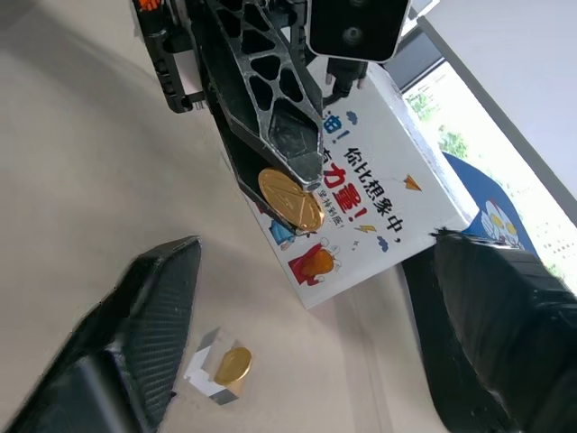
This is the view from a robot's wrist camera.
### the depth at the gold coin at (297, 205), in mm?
Close to 105 millimetres.

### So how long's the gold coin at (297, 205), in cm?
It's 2.3 centimetres long.

